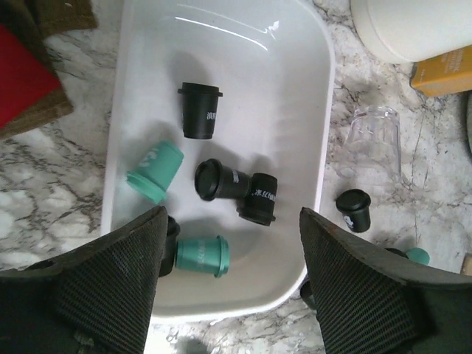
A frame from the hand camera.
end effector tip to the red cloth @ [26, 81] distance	16.0 centimeters
